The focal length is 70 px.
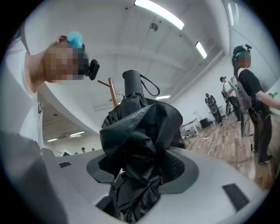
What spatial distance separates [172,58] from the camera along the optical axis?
2614 mm

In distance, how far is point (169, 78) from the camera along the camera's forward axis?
12.881ft

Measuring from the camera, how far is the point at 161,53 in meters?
2.337

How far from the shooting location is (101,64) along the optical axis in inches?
84.25

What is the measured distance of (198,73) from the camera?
115.68 inches

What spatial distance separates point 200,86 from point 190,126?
2856 millimetres

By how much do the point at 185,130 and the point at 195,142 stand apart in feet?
2.473

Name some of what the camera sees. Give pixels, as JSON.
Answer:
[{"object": "umbrella", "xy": [137, 135]}]

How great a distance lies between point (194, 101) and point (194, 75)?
1704mm

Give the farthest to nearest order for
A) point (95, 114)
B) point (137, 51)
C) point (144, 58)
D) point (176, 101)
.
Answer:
point (176, 101), point (95, 114), point (144, 58), point (137, 51)

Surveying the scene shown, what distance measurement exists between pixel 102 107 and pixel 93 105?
63.9 cm

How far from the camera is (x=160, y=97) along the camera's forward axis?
4.155 meters

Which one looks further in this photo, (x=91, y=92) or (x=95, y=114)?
(x=95, y=114)

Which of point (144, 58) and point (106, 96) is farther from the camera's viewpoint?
point (106, 96)

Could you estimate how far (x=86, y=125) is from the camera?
2.404 m

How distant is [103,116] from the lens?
16.455 feet

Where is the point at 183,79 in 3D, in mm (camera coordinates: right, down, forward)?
(2922, -2327, 3819)

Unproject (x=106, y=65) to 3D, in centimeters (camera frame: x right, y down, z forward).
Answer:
(-149.0, -197.3, 224.8)
